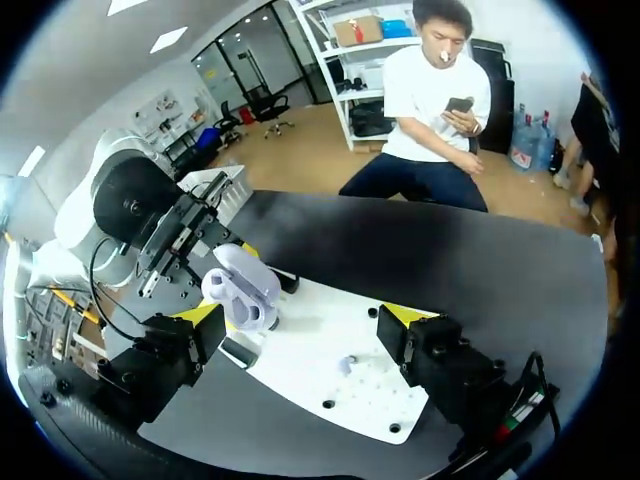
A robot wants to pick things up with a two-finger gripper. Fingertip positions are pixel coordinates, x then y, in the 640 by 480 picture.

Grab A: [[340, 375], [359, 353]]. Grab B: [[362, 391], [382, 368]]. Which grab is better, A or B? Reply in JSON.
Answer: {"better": "A", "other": "misses"}

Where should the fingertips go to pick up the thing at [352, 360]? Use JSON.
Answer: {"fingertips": [[334, 363], [364, 366]]}

